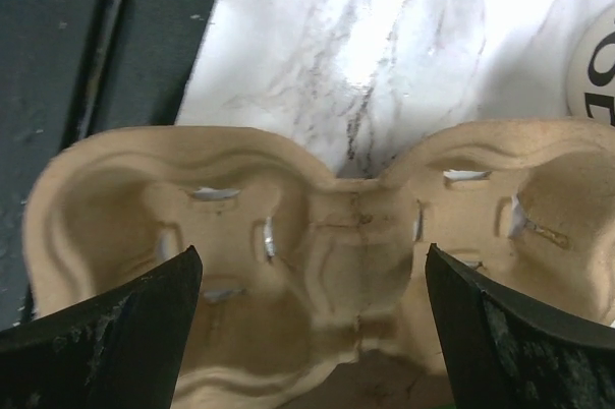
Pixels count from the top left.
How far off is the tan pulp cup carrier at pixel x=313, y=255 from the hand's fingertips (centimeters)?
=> 1.1 cm
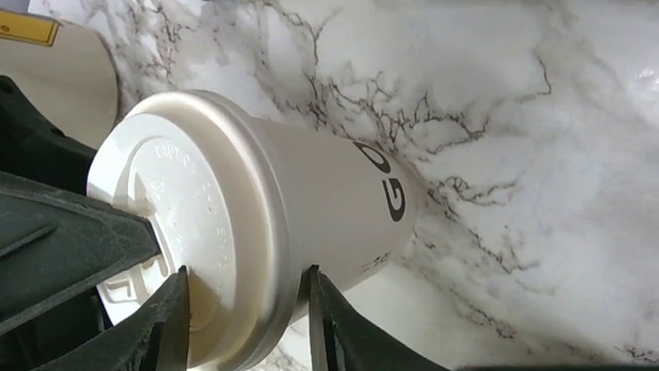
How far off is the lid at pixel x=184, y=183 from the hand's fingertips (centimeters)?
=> 4.0 cm
